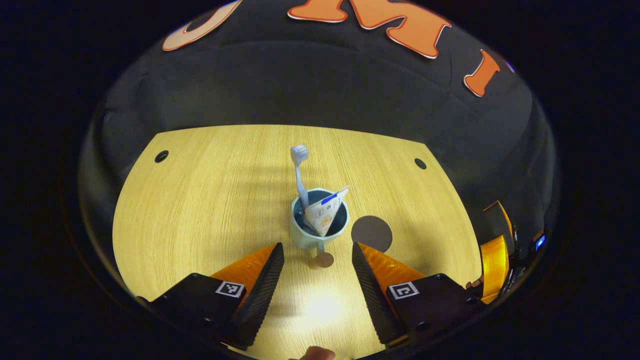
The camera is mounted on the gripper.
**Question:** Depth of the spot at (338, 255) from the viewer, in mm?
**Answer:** That's 323 millimeters.

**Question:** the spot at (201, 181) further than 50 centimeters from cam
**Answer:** no

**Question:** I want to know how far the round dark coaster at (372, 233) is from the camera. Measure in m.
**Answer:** Around 0.371 meters.

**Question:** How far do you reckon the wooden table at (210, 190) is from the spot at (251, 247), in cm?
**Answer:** It comes to 20.3 centimeters.

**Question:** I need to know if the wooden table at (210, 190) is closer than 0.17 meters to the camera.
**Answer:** no

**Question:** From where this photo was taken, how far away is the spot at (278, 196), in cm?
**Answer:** About 38.9 centimeters.

